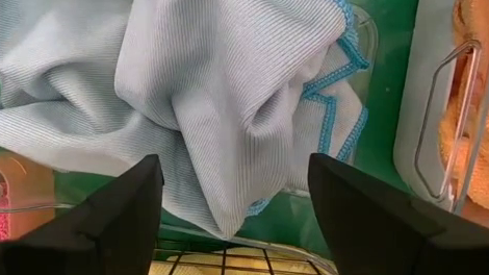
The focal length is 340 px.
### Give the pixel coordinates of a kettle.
I don't see any kettle in this image.

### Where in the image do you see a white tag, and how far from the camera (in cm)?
This photo doesn't show any white tag.

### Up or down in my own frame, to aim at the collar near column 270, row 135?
This photo doesn't show any collar.

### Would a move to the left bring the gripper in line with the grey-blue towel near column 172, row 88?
yes

